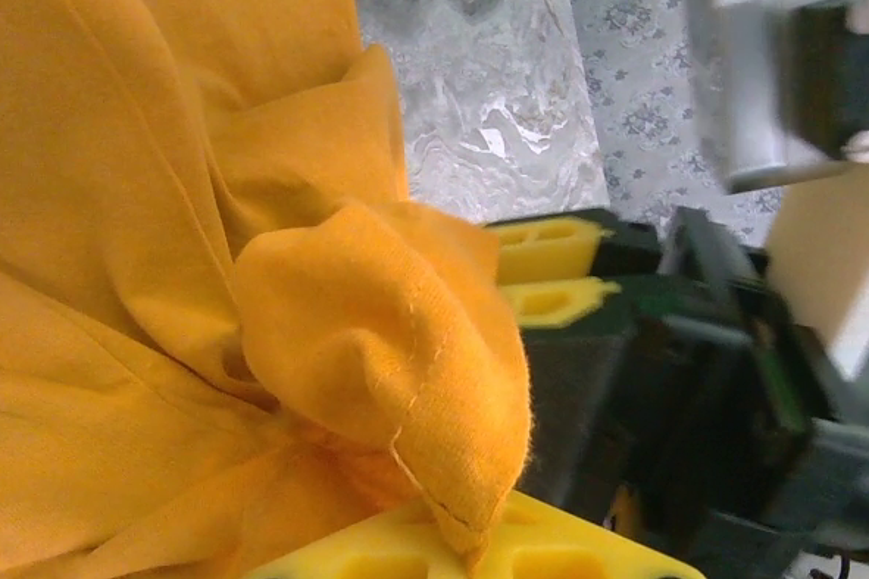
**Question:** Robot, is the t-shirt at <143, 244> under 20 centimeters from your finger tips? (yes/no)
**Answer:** yes

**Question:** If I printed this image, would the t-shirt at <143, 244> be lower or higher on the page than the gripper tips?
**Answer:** higher

